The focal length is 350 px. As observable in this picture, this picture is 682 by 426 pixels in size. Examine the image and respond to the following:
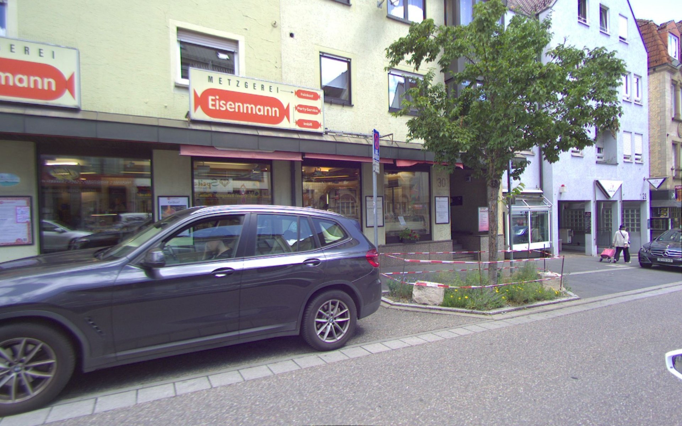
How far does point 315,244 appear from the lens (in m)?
4.28

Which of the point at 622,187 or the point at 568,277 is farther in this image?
the point at 622,187

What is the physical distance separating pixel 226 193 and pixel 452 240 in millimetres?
9186

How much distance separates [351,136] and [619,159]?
16673 millimetres

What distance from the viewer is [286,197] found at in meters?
9.03

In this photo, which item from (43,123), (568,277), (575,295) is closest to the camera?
(43,123)

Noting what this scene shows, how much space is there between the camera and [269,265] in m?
3.74

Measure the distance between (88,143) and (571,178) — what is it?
1758cm

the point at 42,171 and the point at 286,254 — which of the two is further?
the point at 42,171

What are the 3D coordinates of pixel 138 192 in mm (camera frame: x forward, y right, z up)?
(12670, -7421, 802)

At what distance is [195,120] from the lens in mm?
7105

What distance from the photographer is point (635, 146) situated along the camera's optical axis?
18915 millimetres

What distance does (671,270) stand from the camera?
11.4 metres

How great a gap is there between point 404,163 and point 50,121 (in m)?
7.60

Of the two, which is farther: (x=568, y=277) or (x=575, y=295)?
(x=568, y=277)

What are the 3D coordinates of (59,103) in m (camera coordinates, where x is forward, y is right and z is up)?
(5.96, -4.84, 1.83)

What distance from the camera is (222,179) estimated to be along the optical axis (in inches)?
559

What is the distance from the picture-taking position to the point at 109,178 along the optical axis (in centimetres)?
1224

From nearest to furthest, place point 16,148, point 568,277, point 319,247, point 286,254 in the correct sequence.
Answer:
point 286,254
point 319,247
point 16,148
point 568,277

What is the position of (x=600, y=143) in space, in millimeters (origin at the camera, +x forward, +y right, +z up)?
(18017, 13238, 3540)

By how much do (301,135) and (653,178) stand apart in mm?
20284

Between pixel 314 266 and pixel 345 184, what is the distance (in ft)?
39.5

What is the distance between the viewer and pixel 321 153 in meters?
8.42
